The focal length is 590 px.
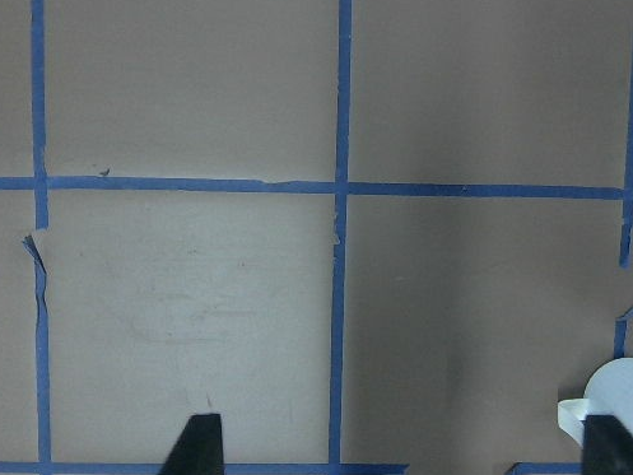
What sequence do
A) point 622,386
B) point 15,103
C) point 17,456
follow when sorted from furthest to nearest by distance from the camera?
point 17,456, point 15,103, point 622,386

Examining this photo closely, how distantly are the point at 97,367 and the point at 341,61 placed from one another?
31.9cm

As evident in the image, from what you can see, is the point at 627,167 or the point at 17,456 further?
the point at 17,456

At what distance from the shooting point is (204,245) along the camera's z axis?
1.595 ft

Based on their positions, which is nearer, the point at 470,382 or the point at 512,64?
the point at 512,64

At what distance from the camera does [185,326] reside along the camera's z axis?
0.494 m

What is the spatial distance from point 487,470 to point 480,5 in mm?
387

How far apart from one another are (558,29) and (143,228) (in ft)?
1.219

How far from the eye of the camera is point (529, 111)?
0.468 metres

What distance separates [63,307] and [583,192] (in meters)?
0.436

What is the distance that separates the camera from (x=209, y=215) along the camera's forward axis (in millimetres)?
483

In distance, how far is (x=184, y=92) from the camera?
47.3cm

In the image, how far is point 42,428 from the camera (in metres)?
0.506

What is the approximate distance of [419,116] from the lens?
1.544 feet

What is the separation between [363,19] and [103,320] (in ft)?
1.053

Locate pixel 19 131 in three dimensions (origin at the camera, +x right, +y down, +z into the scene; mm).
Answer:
(-234, -84, 479)

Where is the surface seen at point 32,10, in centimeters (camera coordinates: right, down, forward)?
(-22.1, -17.7, 46.8)

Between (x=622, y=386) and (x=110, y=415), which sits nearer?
(x=622, y=386)

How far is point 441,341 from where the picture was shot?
491mm

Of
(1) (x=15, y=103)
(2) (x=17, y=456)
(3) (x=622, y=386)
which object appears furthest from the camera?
(2) (x=17, y=456)

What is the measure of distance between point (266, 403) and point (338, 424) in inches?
2.46

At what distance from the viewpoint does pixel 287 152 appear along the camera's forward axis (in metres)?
0.476

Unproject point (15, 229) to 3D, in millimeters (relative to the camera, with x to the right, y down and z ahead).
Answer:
(-240, -6, 488)
